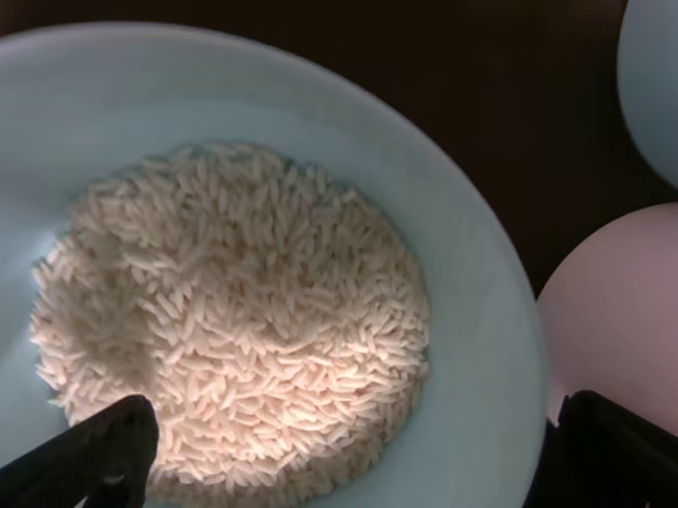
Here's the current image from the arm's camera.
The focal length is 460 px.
**Estimate the left/right move needed to align the gripper with the bowl at (44, 107).**
Left 49 mm.

**Using the camera on my hand, how far up or down is the bowl at (44, 107) from where I point?**
Up 62 mm.

